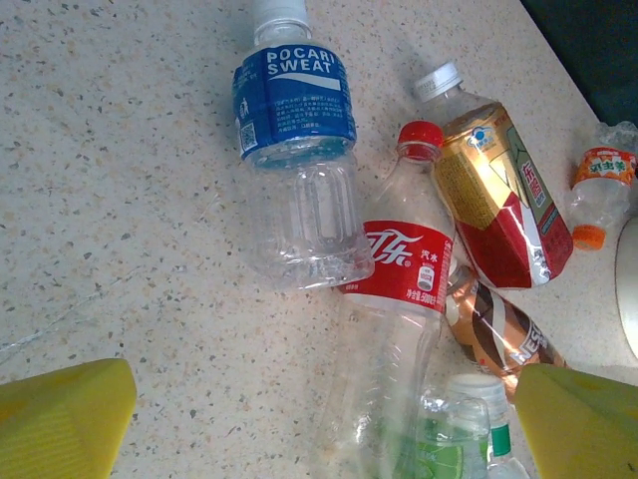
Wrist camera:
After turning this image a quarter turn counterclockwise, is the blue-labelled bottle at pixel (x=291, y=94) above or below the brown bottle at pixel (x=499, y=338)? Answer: Below
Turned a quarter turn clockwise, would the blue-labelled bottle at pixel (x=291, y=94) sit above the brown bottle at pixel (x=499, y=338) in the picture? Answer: Yes
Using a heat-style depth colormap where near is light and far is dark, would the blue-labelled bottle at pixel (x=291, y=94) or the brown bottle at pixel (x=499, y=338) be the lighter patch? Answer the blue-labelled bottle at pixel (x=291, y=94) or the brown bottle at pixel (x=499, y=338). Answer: The blue-labelled bottle
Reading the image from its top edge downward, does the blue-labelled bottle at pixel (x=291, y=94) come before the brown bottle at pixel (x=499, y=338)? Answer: Yes
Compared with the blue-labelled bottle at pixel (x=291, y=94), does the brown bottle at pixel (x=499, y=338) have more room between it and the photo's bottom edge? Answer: No
